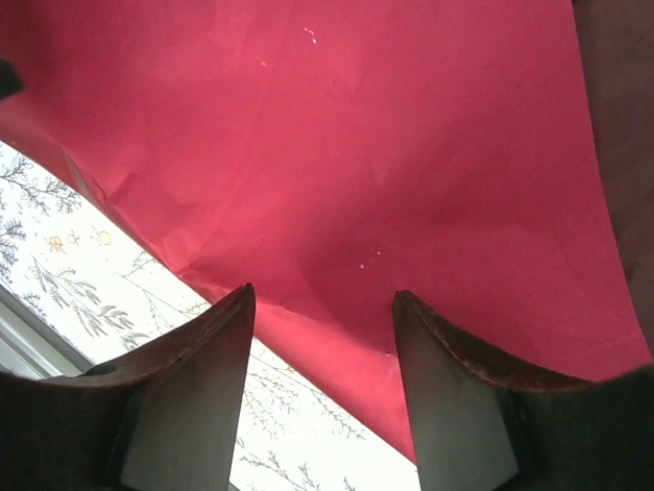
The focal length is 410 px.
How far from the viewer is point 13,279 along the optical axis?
275 mm

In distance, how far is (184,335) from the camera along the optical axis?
98mm

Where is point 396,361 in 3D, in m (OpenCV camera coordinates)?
(0.030, 0.050, 0.178)

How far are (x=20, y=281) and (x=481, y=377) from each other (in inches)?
12.13

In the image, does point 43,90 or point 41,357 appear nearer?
point 43,90

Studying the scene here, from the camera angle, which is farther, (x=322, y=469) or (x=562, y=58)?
(x=322, y=469)

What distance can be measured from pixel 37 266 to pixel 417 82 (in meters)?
0.257

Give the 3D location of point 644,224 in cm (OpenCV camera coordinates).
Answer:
(10.6, -0.7, 13.6)

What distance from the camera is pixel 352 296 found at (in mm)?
177

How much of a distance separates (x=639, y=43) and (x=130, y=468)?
0.169 m

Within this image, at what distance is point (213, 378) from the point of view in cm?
9.8

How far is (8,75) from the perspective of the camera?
0.566 ft

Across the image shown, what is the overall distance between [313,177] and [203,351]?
0.096 meters

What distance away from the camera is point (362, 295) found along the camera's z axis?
0.176 meters

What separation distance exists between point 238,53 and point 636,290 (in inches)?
6.85

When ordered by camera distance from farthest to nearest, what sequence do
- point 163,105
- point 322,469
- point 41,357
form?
point 41,357
point 322,469
point 163,105

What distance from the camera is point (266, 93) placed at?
16.7cm

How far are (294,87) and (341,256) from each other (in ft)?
0.234

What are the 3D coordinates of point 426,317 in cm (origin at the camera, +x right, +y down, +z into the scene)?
(2.7, 2.0, 11.2)

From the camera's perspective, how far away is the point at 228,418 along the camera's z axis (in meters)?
0.114

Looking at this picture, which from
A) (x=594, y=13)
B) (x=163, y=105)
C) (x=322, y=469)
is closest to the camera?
(x=594, y=13)

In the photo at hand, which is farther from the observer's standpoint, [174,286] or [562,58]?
[174,286]

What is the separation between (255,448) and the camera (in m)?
0.231
